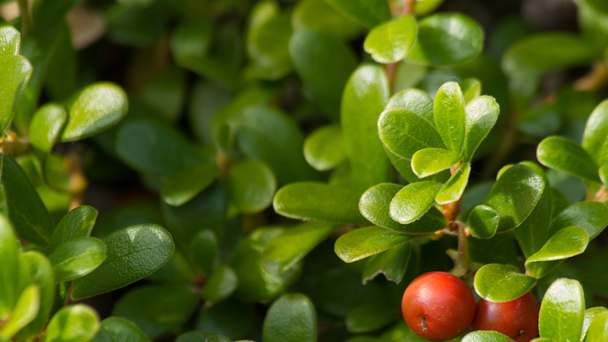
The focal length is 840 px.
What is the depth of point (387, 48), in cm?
11.1
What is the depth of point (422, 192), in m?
0.096
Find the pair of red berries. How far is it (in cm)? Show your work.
Pixel: (460, 310)
Endpoints: (402, 301), (537, 322)
Apparent size = sqrt((537 - 402)^2 + (322 - 301)^2) = 137 px
Physical size: about 1.6 cm
Depth = focal length * physical size / apparent size = 840 * 1.6 / 137 = 9.8 cm
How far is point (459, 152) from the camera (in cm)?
9.7
